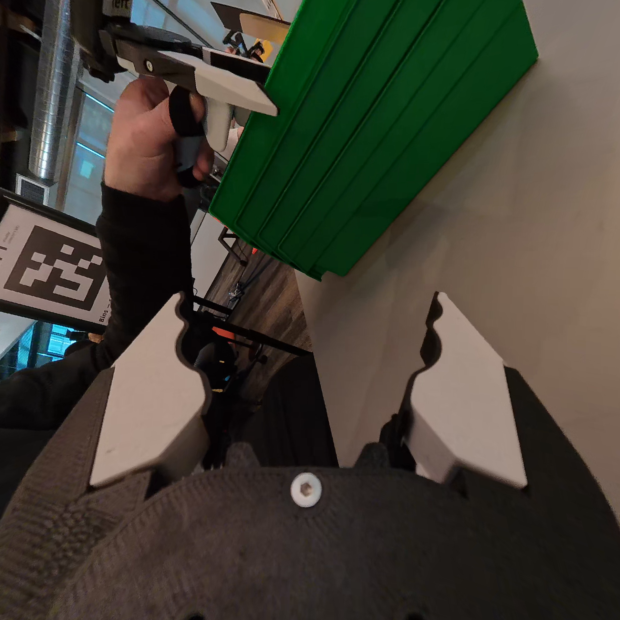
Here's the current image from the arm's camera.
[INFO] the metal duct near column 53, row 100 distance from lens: 3.156 m
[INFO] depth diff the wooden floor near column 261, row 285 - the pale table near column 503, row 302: 2.777 m
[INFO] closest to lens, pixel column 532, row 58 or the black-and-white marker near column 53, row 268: Pixel column 532, row 58
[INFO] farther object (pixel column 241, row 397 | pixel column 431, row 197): Pixel column 241, row 397
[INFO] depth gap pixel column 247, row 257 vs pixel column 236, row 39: 1.312 m
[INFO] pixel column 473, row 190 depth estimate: 0.232 m
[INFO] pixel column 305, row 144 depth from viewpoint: 0.228 m
